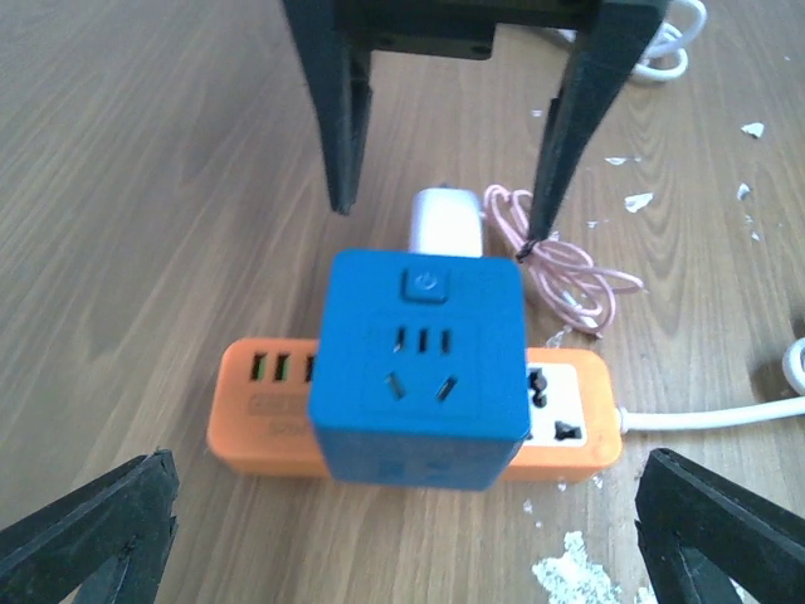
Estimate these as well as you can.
(1) As seen from the camera, a string stretched from the gripper to the orange power strip would run in which direction, left or right?
Solution: left
(2) To help someone find the blue adapter, should I tell them to look left of the orange power strip in the image?
Solution: no
